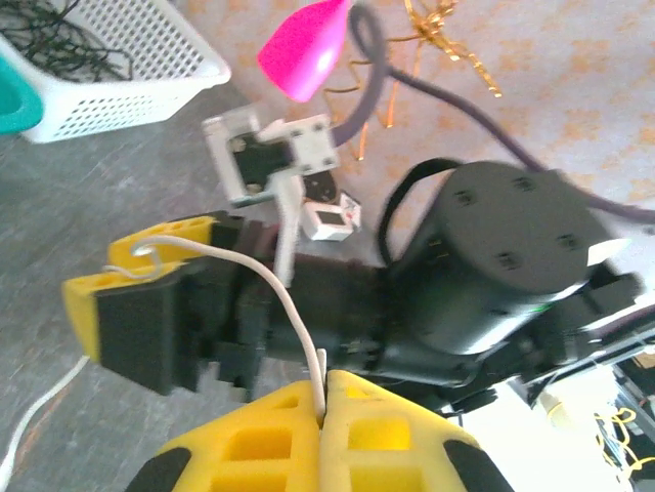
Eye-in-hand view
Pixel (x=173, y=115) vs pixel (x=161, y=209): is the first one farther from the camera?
Yes.

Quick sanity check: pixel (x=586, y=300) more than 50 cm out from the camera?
No.

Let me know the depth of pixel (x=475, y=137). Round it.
66 cm.

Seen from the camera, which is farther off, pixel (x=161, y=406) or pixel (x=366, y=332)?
Pixel (x=161, y=406).

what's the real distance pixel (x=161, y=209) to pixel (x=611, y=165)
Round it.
64 cm.

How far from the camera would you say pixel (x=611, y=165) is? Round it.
60 cm.

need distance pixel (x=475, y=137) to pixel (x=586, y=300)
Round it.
51 cm.

